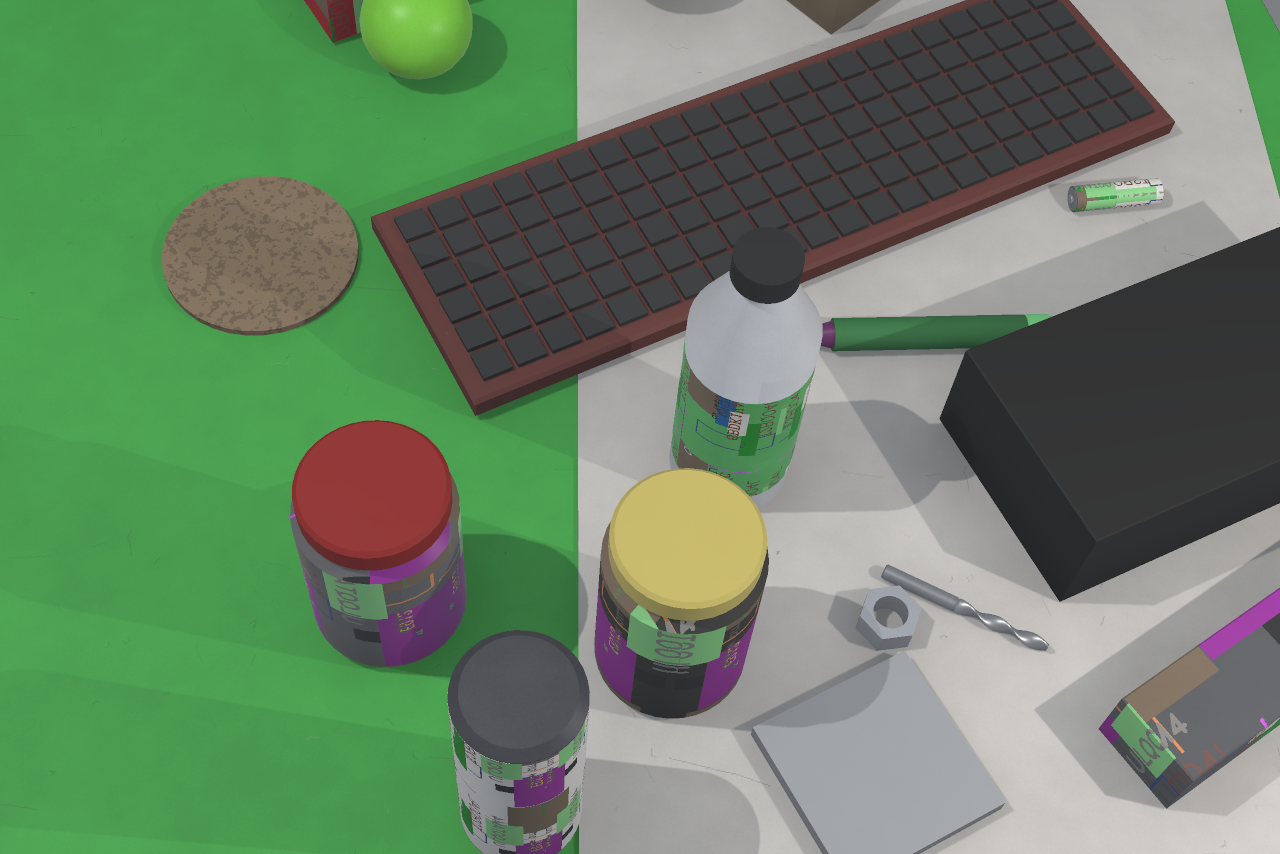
* **the can at pixel x=519, y=742 camera range:** 619mm
* **the nut at pixel x=894, y=603 z distance from camera:** 797mm
* **the keyboard at pixel x=744, y=160 distance to camera:** 920mm
* **estimated depth of pixel x=563, y=354:** 852mm
* **depth to the coaster at pixel x=260, y=255:** 888mm
* **depth reading for pixel x=731, y=467:** 788mm
* **pixel x=920, y=826 depth value:** 740mm
